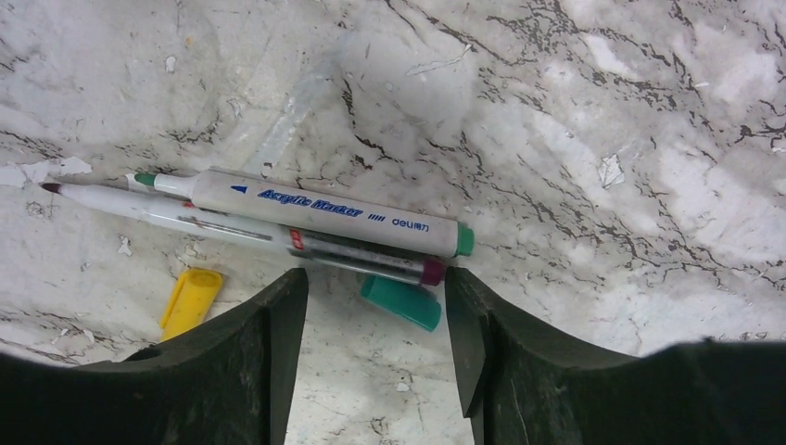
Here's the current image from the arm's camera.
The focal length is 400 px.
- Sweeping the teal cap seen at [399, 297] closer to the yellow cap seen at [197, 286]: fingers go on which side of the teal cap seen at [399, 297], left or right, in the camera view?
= right
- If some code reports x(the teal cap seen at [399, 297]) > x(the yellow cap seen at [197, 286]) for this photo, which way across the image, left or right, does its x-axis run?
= right
